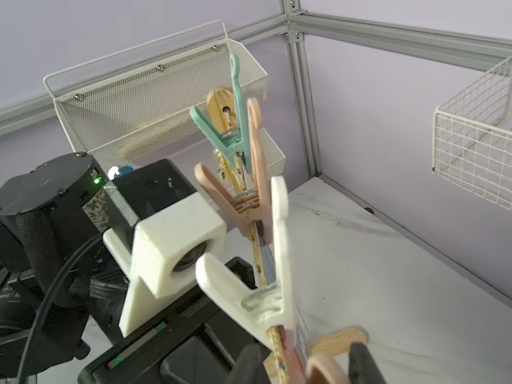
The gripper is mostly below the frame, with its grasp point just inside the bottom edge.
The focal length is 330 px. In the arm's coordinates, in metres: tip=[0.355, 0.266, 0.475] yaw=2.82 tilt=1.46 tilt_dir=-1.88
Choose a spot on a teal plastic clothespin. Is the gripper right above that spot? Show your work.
Teal plastic clothespin: pixel (232, 143)
Where the gripper would land: below the picture
Gap right in the picture ≈ -0.039 m
Gap up in the picture ≈ 0.109 m
Picture right, in the arm's axes = (cos(yaw), sin(yaw)) = (cos(2.82), sin(2.82)) = (-0.949, 0.316)
Picture up, in the arm's axes = (-sin(yaw), cos(yaw)) = (-0.316, -0.949)
Move = gap right × picture right + gap up × picture up = -0.039 × (-0.949, 0.316) + 0.109 × (-0.316, -0.949) = (0.003, -0.116) m
Target = tip + move = (0.355, 0.266) + (0.003, -0.116) = (0.358, 0.150) m
Length of the move = √(0.003² + (-0.116)²) = 0.116 m
Lined up (within 0.02 m)? 0.116 ≥ 0.02, so no
